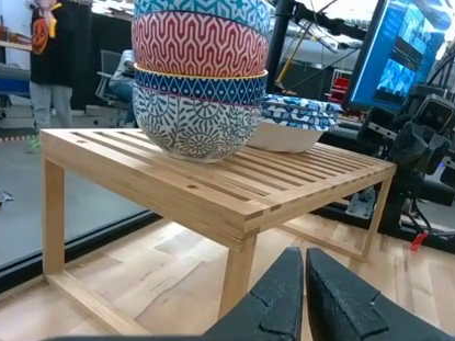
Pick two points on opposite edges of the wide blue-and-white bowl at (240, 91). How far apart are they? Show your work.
Physical size ≈ 10.9 cm
Edge pixels: (135, 82), (265, 89)
Apparent size = sqrt((265 - 135)^2 + (89 - 82)^2) = 130 px
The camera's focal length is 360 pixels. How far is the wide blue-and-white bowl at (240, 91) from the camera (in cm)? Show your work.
Distance = focal length * physical size / apparent size = 360 * 10.9 / 130 = 30.2 cm
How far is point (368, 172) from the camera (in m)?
0.438
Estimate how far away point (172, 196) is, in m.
0.253
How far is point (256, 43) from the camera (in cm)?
28.2
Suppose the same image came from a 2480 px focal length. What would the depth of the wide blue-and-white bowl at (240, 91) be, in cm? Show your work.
Distance = focal length * physical size / apparent size = 2480 * 10.9 / 130 = 207.9 cm
